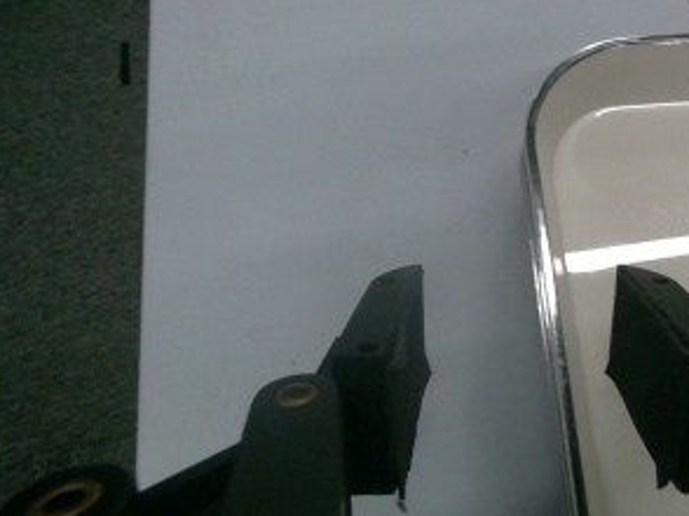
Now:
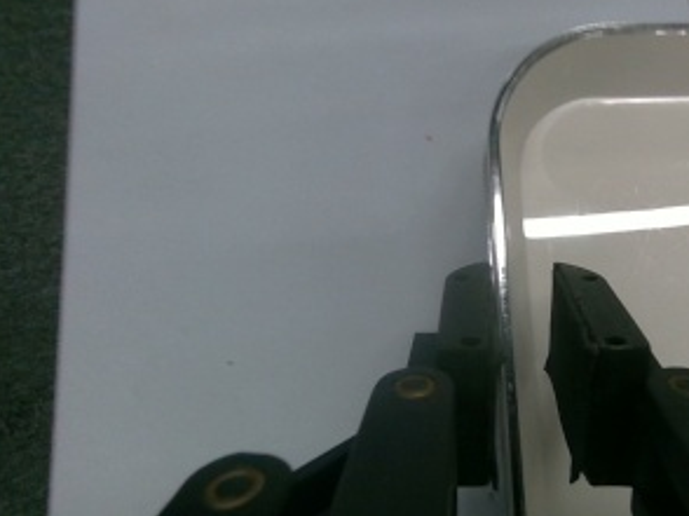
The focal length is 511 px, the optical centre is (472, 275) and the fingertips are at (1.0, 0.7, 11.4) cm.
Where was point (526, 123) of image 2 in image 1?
[555, 132]
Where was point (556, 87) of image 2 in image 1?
[581, 98]
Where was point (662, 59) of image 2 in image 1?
[681, 65]
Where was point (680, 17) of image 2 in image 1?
out of view
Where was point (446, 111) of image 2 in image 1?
[478, 127]
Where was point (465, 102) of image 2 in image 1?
[495, 117]
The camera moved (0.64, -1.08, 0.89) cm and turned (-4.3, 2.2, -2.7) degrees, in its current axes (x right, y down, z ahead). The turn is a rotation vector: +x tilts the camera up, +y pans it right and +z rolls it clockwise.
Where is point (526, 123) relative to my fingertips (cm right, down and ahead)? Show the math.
Same point in image 1: (555, 132)
Lens distortion: small
Without the rotation = (555, 132) rotated by (4.3, -2.2, 2.7) degrees = (544, 94)
Shift in y = 94 - 123 = -29 px
Pixels from centre = 94 - 275 = -181 px
Depth = (focal length * move down - pixels from centre * move ahead) / shift = (511 * (-1.08) - (-181) * 0.89) / (-29) = (-551.88 - (-161.09)) / (-29) = -390.79 / (-29) = 13.5 cm
Right of the camera = (x - centre x) * depth / focal length = (526 - 472) * 13.5 / 511 = 1.4 cm
Down from the camera = (y - centre y) * depth / focal length = (123 - 275) * 13.5 / 511 = -4.0 cm
Offset = (right, down, depth) - fingertips = (1.4, -4.0, 13.5) - (1.0, 0.7, 11.4) = (0.4, -4.7, 2.1) cm
If I closed now, would that point be between the fingertips? no
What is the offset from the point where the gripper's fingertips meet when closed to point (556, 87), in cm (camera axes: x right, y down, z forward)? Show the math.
Same point in image 1: (581, 98)
Lens distortion: small
Without the rotation = (581, 98) rotated by (4.3, -2.2, 2.7) degrees = (573, 60)
Shift in y = 60 - 87 = -27 px
Pixels from centre = 60 - 275 = -215 px
Depth = (focal length * move down - pixels from centre * move ahead) / shift = (511 * (-1.08) - (-215) * 0.89) / (-27) = (-551.88 - (-191.35)) / (-27) = -360.53 / (-27) = 13.4 cm
Right of the camera = (x - centre x) * depth / focal length = (556 - 472) * 13.4 / 511 = 2.2 cm
Down from the camera = (y - centre y) * depth / focal length = (87 - 275) * 13.4 / 511 = -4.9 cm
Offset = (right, down, depth) - fingertips = (2.2, -4.9, 13.4) - (1.0, 0.7, 11.4) = (1.2, -5.6, 2.0) cm
If I closed now, would that point be between the fingertips? no
